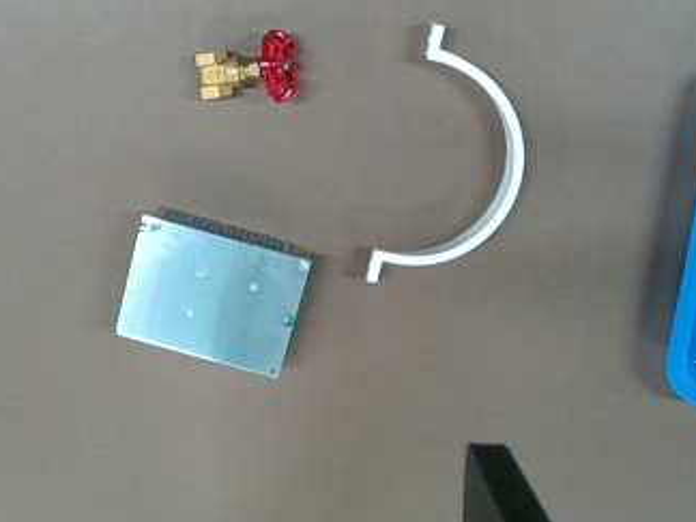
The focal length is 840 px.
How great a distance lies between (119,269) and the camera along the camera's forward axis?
0.66 meters

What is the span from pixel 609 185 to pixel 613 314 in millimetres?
103

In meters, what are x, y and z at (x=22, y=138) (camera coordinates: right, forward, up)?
(-0.255, 0.625, 0.095)

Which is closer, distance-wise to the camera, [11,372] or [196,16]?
[196,16]

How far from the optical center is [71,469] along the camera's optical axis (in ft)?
2.32

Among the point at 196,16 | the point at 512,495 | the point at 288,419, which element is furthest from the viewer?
the point at 288,419

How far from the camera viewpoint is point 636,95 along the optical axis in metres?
0.63

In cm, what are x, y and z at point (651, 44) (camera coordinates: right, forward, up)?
(22.2, 61.8, 16.0)

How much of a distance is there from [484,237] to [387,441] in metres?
0.19

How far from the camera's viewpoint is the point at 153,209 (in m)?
0.65

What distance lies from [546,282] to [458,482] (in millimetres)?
183

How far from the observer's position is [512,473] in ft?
0.47

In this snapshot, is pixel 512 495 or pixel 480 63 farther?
pixel 480 63

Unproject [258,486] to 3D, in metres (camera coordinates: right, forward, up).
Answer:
(-0.076, 0.714, -0.187)

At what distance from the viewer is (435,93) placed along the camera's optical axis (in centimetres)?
62.4

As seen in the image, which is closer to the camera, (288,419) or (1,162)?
(1,162)

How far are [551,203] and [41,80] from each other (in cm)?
40.2

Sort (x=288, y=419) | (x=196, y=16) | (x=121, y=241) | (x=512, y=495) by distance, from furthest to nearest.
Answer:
(x=288, y=419)
(x=121, y=241)
(x=196, y=16)
(x=512, y=495)

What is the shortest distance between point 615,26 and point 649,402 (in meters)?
0.30

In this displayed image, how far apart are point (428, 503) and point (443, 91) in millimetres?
341

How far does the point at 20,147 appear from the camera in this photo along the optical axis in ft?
2.06

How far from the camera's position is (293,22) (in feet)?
1.99

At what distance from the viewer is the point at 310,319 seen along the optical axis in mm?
673
